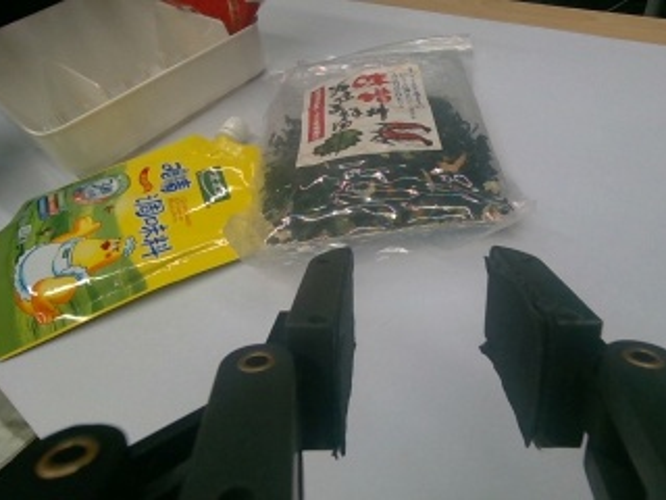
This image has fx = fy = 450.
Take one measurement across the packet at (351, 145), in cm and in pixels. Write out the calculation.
Physical size: about 16.3 cm
Opposite edges: (264, 153), (486, 135)
Apparent size = sqrt((486 - 264)^2 + (153 - 135)^2) = 223 px
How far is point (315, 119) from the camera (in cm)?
35.0
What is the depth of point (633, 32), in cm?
44.7
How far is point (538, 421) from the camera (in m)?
0.076
